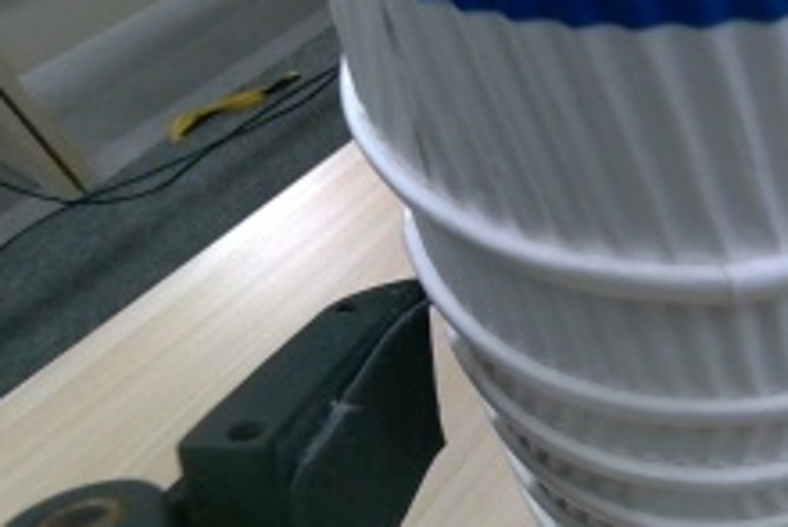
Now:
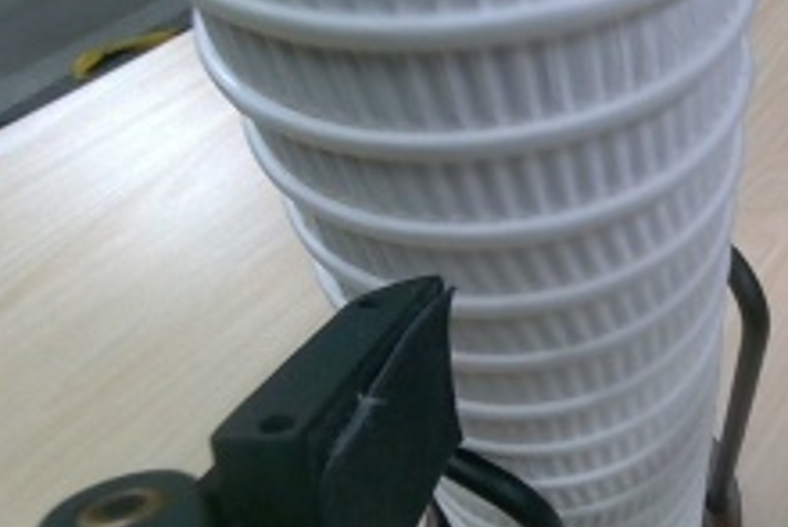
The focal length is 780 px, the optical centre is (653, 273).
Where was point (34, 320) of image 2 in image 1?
hidden
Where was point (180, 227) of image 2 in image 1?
hidden
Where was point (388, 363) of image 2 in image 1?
on the gripper
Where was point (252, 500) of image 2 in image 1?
on the gripper
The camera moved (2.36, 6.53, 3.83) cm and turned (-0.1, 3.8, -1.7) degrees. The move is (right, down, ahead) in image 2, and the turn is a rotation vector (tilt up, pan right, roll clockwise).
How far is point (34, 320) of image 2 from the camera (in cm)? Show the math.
Same point in image 1: hidden, so can't triangulate
Depth ≈ 32.3 cm
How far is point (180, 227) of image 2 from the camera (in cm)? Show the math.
Same point in image 1: hidden, so can't triangulate
Depth ≈ 35.8 cm
